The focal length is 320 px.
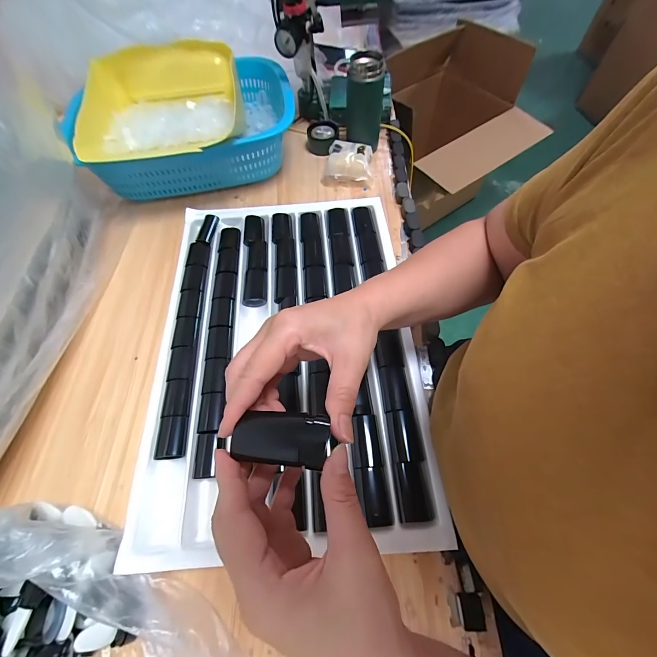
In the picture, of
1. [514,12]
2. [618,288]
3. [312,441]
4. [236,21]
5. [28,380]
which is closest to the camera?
[618,288]

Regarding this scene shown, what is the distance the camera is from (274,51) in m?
0.638

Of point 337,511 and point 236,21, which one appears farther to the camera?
point 236,21

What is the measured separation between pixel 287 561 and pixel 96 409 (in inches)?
13.87

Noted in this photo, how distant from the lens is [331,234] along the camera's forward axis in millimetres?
530

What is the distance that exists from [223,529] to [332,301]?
164 mm

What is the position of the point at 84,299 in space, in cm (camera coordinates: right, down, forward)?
(-35.1, -4.1, 46.7)

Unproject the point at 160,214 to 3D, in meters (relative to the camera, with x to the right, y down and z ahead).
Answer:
(-0.306, -0.207, 0.592)

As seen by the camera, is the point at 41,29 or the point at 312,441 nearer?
the point at 312,441

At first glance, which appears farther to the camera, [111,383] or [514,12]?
[514,12]

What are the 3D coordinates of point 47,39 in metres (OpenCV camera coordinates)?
(-0.562, -0.579, 0.650)

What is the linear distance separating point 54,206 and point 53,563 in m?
0.431

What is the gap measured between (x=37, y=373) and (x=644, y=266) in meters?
0.550

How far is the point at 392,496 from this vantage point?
0.349 metres

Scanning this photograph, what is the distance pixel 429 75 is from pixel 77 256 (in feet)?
4.704

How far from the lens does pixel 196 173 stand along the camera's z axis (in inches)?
21.95

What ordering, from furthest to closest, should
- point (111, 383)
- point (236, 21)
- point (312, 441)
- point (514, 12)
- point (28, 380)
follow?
1. point (514, 12)
2. point (236, 21)
3. point (111, 383)
4. point (28, 380)
5. point (312, 441)

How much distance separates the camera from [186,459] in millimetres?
375

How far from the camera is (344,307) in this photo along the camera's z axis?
0.247 metres

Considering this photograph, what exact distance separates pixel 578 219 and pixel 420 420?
0.262 meters

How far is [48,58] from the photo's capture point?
2.251 feet

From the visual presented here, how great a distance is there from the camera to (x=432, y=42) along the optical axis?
1.150 metres

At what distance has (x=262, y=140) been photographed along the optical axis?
0.523m
